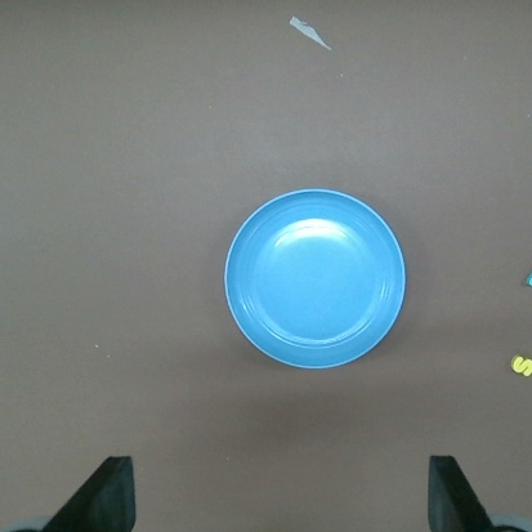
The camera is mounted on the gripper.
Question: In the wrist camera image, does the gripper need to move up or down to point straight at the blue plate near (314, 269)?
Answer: up

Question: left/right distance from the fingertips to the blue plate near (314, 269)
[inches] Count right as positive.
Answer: +0.4

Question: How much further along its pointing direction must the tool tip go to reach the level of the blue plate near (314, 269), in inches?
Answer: 16.0

